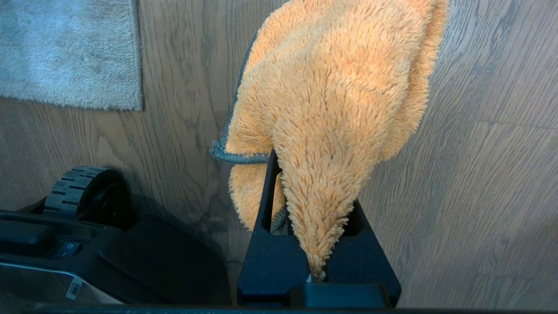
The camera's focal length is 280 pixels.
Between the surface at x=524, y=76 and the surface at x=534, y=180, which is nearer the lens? The surface at x=524, y=76
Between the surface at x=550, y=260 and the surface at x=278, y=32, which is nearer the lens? The surface at x=278, y=32
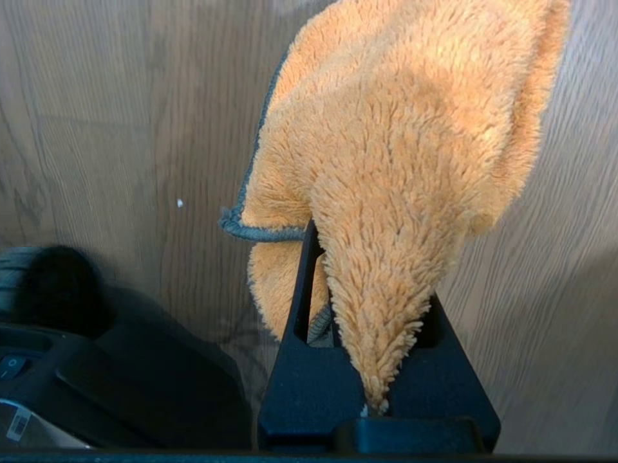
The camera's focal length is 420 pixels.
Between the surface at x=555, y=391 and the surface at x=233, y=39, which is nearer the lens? The surface at x=233, y=39
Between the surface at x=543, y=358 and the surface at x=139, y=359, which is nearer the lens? The surface at x=139, y=359
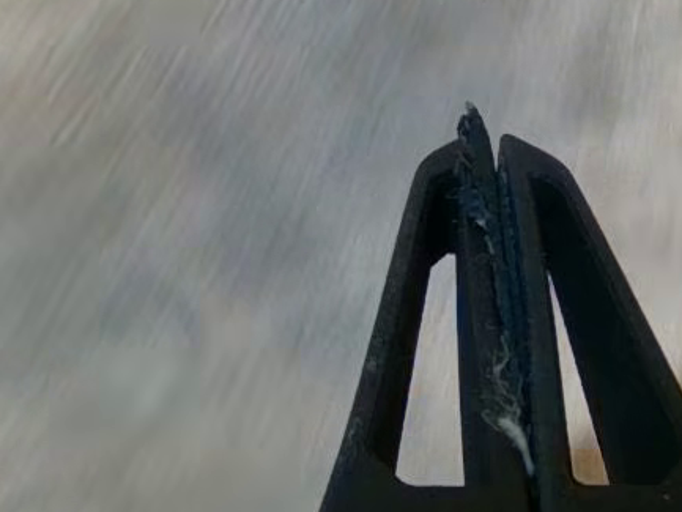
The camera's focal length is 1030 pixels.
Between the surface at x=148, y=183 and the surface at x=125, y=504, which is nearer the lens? The surface at x=148, y=183
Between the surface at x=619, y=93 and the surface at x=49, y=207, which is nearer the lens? The surface at x=49, y=207
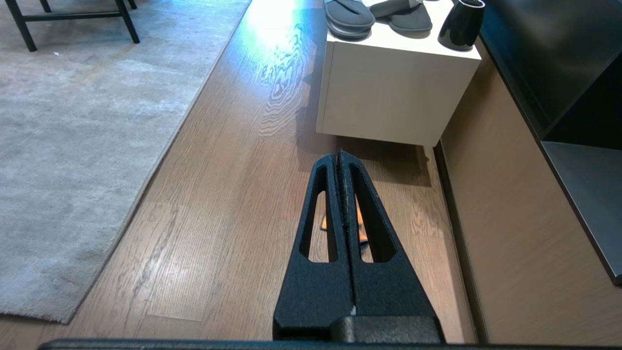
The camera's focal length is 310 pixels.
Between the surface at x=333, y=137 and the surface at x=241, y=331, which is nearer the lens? The surface at x=241, y=331
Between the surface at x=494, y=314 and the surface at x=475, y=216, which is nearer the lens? The surface at x=494, y=314
